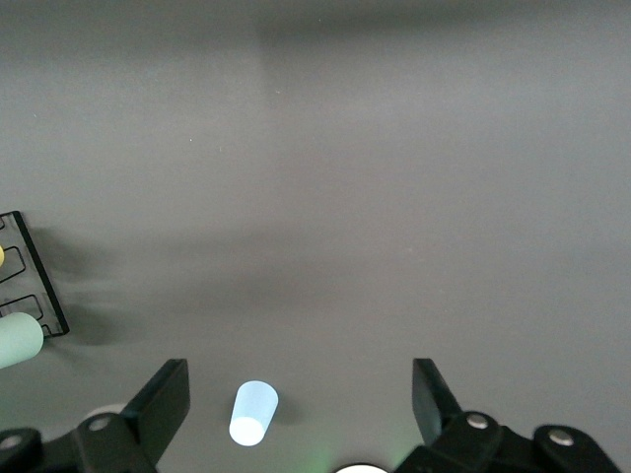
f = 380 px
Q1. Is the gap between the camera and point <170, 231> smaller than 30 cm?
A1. Nope

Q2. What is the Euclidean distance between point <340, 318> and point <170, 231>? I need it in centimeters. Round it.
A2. About 31 cm

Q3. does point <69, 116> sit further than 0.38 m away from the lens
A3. Yep

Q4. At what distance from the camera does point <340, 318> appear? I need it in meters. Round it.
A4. About 0.64 m

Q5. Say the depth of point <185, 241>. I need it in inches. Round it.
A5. About 24 in

